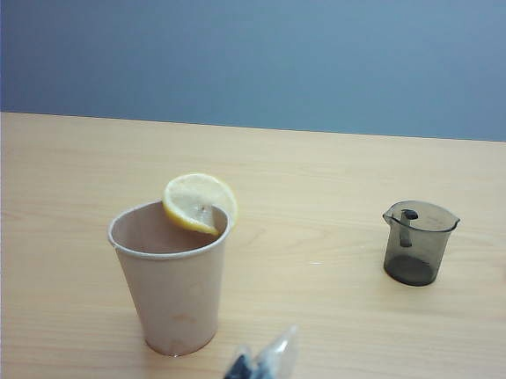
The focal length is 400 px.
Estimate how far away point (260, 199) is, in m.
0.500
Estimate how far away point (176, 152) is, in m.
0.621
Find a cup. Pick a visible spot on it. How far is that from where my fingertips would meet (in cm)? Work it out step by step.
Where the fingertips would meet: pixel (250, 372), depth ≈ 9.5 cm
Cup: pixel (171, 263), depth ≈ 23.4 cm
Forward = object depth - fingertip depth = 23.4 - 9.5 = 13.9 cm
Right of the fingertips ≈ -6.0 cm
Down from the fingertips ≈ -0.8 cm
Straight-line distance = √(forward² + right² + down²) = √(13.9² + (-6.0)² + (-0.8)²) = 15.2 cm
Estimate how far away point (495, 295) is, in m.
0.362
